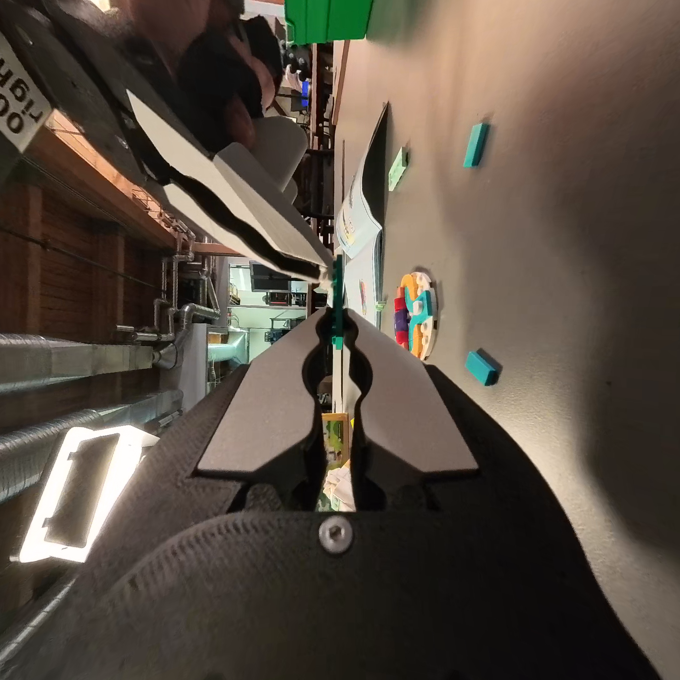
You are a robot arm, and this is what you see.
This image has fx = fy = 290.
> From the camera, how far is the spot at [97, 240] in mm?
3741 millimetres.
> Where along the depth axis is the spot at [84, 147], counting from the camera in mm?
3126 millimetres.
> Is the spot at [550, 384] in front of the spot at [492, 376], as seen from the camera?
Yes.
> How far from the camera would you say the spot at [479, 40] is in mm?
129 millimetres.
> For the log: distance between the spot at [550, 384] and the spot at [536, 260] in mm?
41 millimetres.
